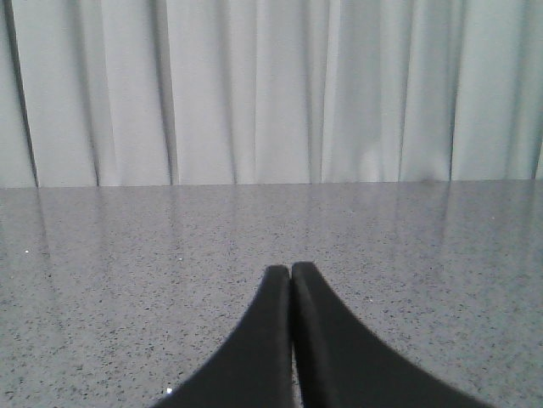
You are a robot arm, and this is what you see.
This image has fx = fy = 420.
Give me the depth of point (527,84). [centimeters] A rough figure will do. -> 75 cm
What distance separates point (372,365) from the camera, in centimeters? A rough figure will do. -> 7 cm
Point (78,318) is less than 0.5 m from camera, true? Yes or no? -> yes
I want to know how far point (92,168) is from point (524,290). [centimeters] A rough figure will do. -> 68 cm
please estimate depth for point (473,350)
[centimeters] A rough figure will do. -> 31 cm
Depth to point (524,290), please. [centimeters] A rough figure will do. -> 39 cm
